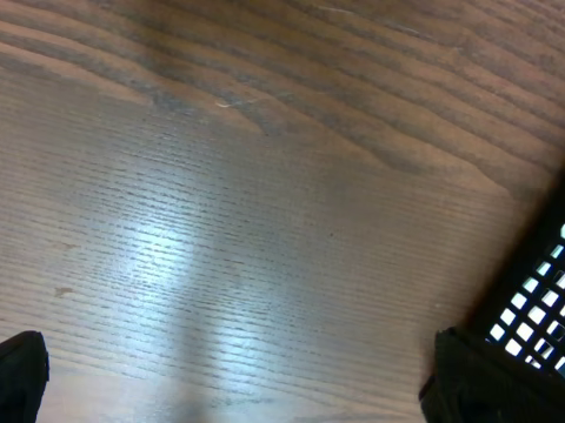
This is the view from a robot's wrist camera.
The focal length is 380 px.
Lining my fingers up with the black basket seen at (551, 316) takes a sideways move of 16.6 cm to the right.
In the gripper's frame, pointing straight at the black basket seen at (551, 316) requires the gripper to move down.
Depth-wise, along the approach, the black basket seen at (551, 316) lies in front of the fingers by 9.3 cm.
